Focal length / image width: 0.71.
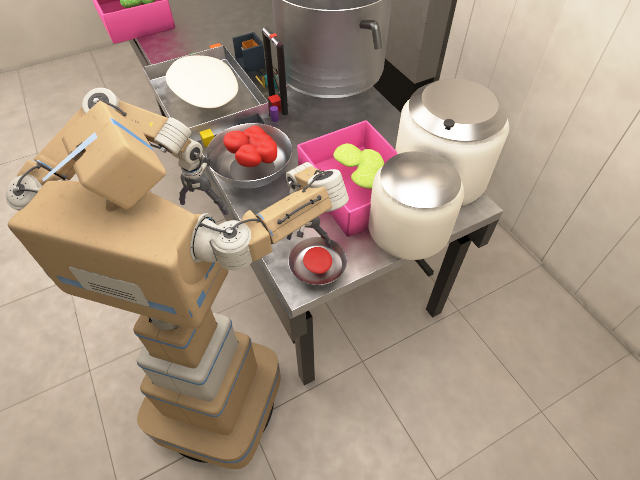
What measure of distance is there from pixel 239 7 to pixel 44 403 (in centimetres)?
238.0

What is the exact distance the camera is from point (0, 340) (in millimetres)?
2350

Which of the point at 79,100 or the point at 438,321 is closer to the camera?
the point at 438,321

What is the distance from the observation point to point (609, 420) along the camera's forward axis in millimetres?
2094

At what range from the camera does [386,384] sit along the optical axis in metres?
2.201

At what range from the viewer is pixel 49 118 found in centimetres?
345.9

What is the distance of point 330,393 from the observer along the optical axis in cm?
217.6

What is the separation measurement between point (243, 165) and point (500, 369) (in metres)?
1.570

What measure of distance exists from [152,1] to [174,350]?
1.975m

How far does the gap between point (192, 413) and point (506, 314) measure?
164.7 cm

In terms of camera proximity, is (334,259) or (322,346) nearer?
(334,259)

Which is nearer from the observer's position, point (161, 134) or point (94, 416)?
point (161, 134)

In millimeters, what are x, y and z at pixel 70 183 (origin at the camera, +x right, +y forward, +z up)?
(-600, 1103, 136)

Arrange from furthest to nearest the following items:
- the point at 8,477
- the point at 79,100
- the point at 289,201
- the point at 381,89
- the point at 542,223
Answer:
1. the point at 79,100
2. the point at 381,89
3. the point at 542,223
4. the point at 8,477
5. the point at 289,201

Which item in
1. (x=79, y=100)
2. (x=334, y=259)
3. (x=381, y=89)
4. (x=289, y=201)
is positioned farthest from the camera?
(x=79, y=100)

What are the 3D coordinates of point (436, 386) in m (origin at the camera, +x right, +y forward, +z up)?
(0.557, 2.194, -0.701)

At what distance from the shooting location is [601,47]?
1.854 m

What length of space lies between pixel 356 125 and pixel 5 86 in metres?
3.372

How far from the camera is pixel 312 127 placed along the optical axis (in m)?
2.054

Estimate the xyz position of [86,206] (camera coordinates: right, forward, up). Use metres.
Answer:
(-0.541, 1.061, 0.078)

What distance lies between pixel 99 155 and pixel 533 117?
6.866 ft

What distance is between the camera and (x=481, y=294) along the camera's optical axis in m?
2.504

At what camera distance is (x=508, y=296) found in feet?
8.186
